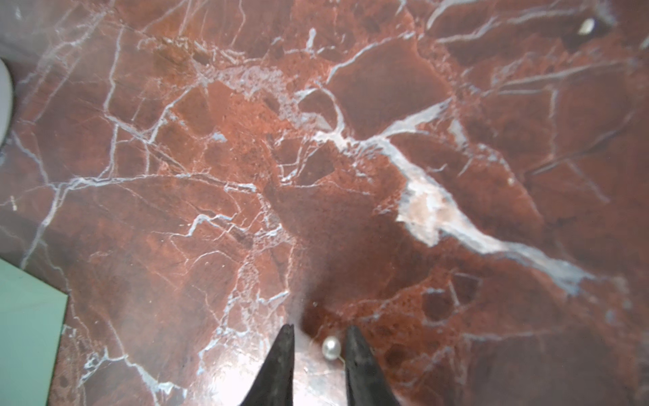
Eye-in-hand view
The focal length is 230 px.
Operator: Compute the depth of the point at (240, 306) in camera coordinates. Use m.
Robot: About 0.113 meters
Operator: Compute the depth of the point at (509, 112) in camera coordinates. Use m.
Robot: About 0.086 meters
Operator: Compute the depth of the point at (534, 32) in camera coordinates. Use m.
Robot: About 0.085 meters
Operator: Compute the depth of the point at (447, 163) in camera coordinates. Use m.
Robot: About 0.091 meters
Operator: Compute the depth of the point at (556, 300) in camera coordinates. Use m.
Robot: About 0.079 meters
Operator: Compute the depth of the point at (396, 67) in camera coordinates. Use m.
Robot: About 0.098 meters
